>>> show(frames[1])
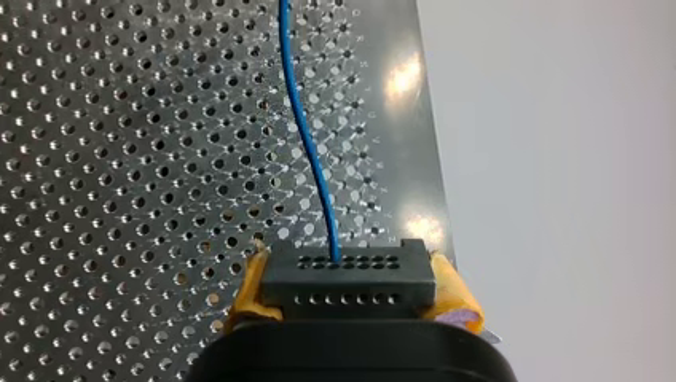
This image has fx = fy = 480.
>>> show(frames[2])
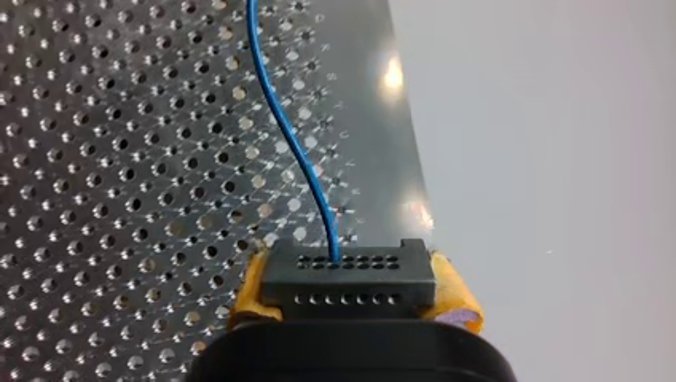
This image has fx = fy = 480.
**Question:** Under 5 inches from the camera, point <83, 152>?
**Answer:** No

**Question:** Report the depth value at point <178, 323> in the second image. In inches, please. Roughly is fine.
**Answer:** 12

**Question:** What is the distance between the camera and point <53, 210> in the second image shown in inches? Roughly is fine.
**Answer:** 12

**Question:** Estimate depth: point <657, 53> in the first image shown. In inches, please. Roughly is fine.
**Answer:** 16

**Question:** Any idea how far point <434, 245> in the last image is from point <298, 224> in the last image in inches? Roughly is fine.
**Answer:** 4

